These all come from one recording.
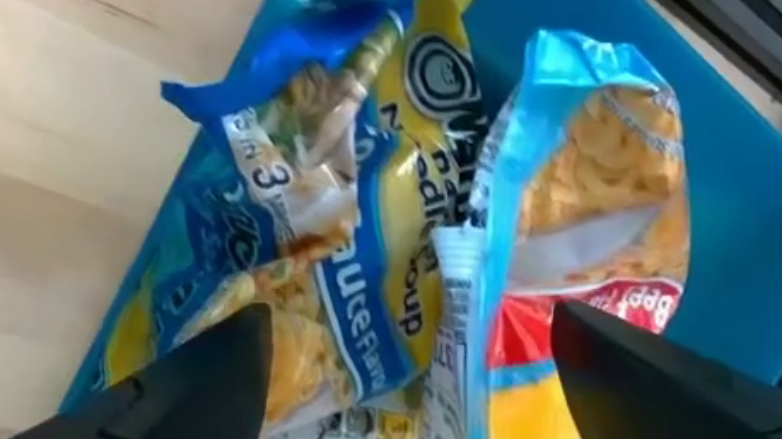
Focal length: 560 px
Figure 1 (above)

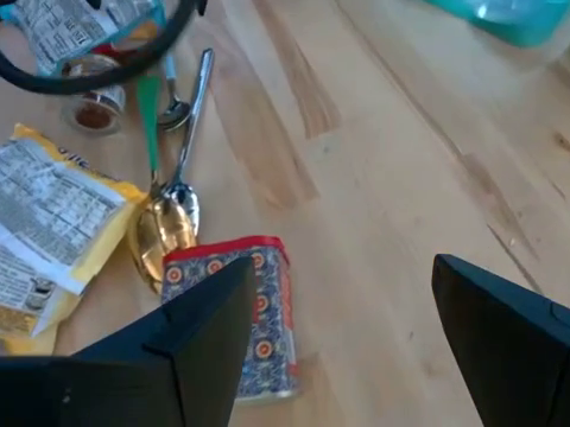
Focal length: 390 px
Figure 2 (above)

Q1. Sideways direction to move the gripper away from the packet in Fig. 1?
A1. Left.

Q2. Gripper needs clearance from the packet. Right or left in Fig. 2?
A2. Right.

